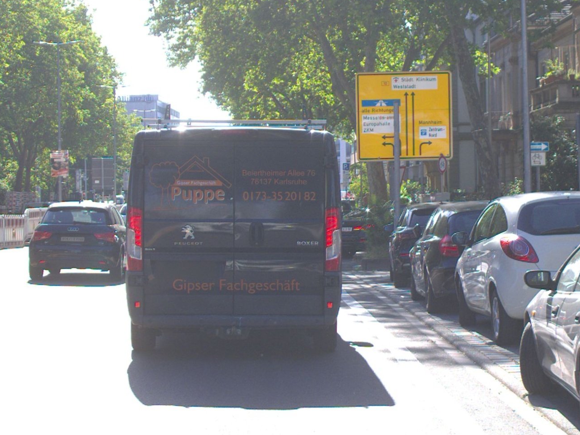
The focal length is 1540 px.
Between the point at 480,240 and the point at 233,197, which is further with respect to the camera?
the point at 480,240

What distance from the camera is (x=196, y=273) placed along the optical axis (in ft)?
45.7

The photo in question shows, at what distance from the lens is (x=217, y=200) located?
13.9m

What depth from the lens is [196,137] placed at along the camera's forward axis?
13.9m

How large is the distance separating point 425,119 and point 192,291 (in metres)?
41.0

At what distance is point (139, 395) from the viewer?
1194cm

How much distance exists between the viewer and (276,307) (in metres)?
14.0

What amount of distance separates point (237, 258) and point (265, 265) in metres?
0.26

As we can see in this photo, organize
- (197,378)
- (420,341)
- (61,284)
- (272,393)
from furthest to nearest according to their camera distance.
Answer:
(61,284) > (420,341) > (197,378) > (272,393)

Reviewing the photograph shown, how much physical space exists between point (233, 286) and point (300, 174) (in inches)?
46.2

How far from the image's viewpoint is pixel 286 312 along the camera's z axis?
45.7 feet

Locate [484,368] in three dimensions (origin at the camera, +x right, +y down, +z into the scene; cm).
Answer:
(177, 136, 1400)

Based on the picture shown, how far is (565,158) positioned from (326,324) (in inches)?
1458

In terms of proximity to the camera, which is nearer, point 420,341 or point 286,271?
point 286,271

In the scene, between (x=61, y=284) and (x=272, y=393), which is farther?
(x=61, y=284)

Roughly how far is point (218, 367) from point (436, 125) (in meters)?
41.0

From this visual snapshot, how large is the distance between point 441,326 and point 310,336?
448 centimetres

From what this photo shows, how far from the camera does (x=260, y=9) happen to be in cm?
5792

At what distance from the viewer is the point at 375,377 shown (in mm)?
13233

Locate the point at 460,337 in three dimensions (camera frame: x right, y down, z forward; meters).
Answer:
(1.84, 1.29, 16.62)

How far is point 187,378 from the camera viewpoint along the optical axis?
13.1m

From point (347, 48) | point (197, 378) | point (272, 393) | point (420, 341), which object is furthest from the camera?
point (347, 48)

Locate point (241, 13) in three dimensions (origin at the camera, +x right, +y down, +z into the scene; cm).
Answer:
(-192, -810, 6145)
